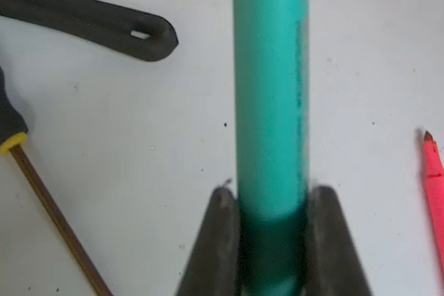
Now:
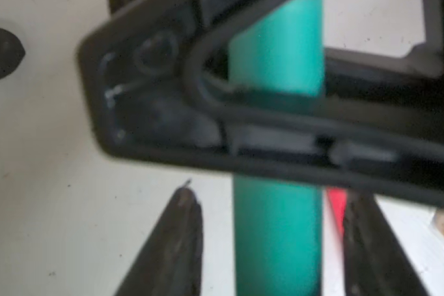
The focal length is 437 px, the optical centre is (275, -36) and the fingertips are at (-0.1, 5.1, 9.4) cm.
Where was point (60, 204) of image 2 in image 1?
[193, 184]
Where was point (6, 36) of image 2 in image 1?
[166, 25]
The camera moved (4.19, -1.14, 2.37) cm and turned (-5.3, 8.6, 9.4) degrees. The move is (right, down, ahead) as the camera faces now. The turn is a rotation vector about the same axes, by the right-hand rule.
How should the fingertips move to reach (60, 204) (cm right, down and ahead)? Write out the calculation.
Match in image 1: (193, 184)
Lens distortion: small
With the camera's turn undone = (193, 184) rotated by (5.3, -8.6, -9.4) degrees = (162, 157)
Disparity in x = 162 - 60 = 102 px
Pixels from centre = 162 - 275 = -113 px
Depth = (focal length × move right - pixels from centre × move ahead) / disparity = (437 × 4.19 - (-113) × 2.37) / 102 = (1831.03 - (-267.81)) / 102 = 2098.84 / 102 = 20.6 cm
Right of the camera ≈ -10.2 cm
Down from the camera ≈ 10.6 cm
Offset = (right, down, depth) - fingertips = (-10.2, 10.6, 20.6) - (-0.1, 5.1, 9.4) = (-10.1, 5.5, 11.2) cm
Would closing now pinch that exact spot? no
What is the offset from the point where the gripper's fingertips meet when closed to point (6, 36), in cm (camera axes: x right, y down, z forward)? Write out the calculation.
Match in image 1: (166, 25)
Lens distortion: small
With the camera's turn undone = (166, 25) rotated by (5.3, -8.6, -9.4) degrees = (104, 9)
Disparity in x = 104 - 6 = 98 px
Pixels from centre = 104 - 275 = -171 px
Depth = (focal length × move right - pixels from centre × move ahead) / disparity = (437 × 4.19 - (-171) × 2.37) / 98 = (1831.03 - (-405.27)) / 98 = 2236.3 / 98 = 22.8 cm
Right of the camera ≈ -14.0 cm
Down from the camera ≈ 3.5 cm
Offset = (right, down, depth) - fingertips = (-14.0, 3.5, 22.8) - (-0.1, 5.1, 9.4) = (-13.9, -1.6, 13.4) cm
Would closing now pinch that exact spot? no
